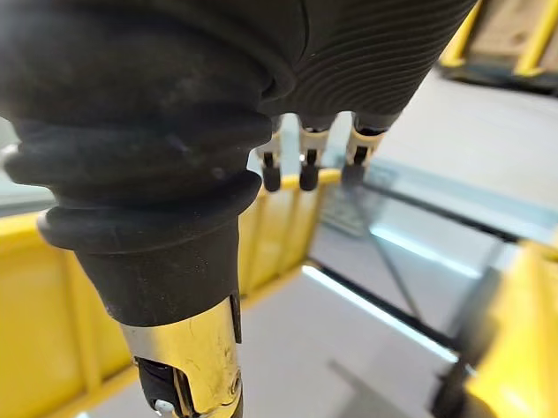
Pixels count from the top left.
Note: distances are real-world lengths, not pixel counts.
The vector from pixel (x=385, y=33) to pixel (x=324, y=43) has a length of 0.015 m.
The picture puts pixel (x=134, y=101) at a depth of 0.046 m.
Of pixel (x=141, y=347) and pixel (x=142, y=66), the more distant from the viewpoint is pixel (x=141, y=347).
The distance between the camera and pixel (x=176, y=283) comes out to 0.063 m.
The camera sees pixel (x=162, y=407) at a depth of 0.078 m.
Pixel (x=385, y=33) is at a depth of 0.067 m.
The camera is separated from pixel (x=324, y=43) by 0.067 m.
